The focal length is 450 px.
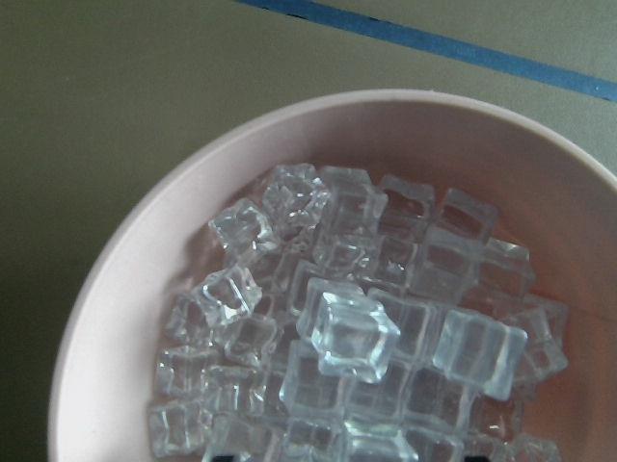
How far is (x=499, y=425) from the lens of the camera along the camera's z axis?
185mm

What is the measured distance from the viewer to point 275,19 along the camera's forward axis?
23.0 centimetres

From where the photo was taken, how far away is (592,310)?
0.568 ft

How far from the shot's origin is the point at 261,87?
0.752ft

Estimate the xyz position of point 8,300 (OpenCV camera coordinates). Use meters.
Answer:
(-0.150, 0.036, 0.222)

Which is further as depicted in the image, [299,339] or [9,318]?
[9,318]

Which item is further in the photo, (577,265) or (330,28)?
(330,28)

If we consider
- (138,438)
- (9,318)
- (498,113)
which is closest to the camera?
(498,113)

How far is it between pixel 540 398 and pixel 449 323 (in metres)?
0.065

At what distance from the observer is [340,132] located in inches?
6.06

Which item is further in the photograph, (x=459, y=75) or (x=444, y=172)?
(x=459, y=75)

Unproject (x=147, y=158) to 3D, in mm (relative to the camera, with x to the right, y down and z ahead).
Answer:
(-83, -36, 226)

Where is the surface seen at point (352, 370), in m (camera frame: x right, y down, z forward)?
(0.015, 0.049, 0.157)

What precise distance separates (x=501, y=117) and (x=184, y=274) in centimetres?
13.0

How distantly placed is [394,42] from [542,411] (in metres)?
0.188

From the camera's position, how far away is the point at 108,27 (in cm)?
22.7

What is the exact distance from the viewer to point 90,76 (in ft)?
0.742

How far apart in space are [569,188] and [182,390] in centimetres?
16.1

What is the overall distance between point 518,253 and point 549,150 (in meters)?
0.057

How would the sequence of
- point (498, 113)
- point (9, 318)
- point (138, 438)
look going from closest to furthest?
point (498, 113) < point (138, 438) < point (9, 318)

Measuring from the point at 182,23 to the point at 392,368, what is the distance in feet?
0.640

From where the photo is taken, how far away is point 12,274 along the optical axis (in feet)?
0.729

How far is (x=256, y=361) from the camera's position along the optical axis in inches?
7.00
